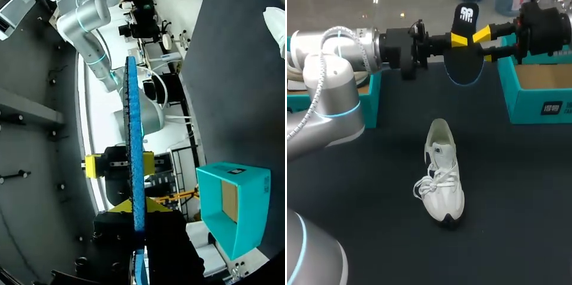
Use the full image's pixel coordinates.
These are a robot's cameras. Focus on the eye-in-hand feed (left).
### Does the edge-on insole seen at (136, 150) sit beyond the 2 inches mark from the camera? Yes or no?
Yes.

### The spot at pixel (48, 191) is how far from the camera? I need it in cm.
Depth: 217 centimeters.

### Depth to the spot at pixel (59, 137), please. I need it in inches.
116 inches.

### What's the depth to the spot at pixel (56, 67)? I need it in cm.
Roughly 297 centimeters from the viewpoint.

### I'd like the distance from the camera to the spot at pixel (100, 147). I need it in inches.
127 inches from the camera.

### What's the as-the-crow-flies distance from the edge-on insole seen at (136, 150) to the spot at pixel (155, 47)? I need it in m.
Around 4.21 meters, point to point.

